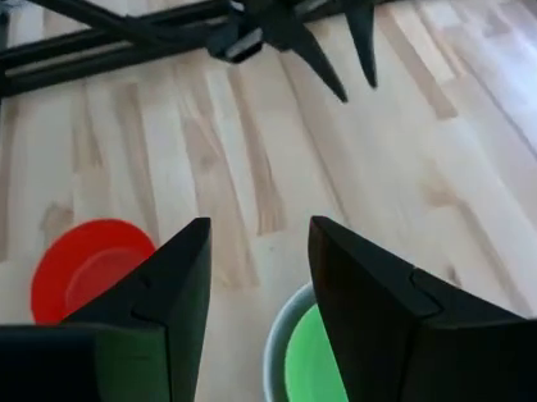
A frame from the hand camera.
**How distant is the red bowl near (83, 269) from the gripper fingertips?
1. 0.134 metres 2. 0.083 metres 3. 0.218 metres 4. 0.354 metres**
4

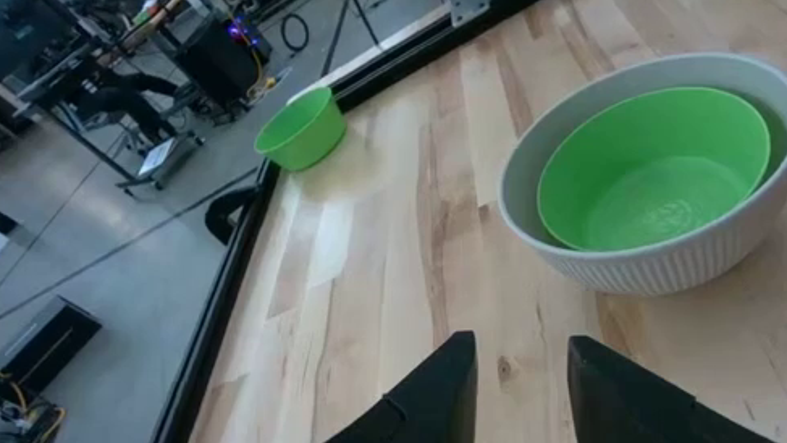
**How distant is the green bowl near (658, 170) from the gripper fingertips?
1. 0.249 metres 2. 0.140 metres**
1

